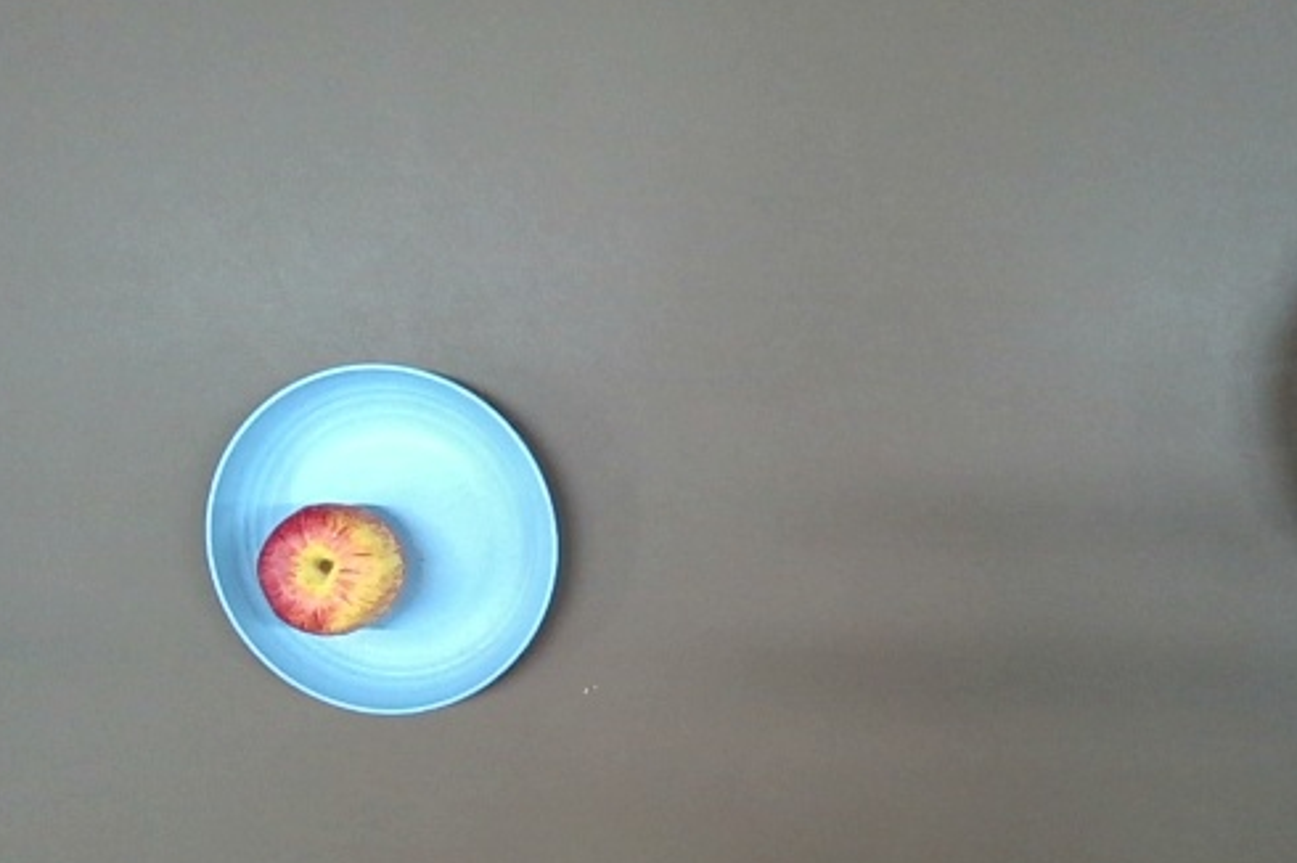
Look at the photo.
- Lit by the same flash from equal distance, which of the red-and-yellow apple located at (332, 565) or the blue plate located at (398, 440) would block more of the light?
- The blue plate.
- A snug case is made for the red-and-yellow apple located at (332, 565) and another for the blue plate located at (398, 440). Which case should the gripper reach for to store the red-and-yellow apple located at (332, 565), the smaller box or the bigger box?
- The smaller box.
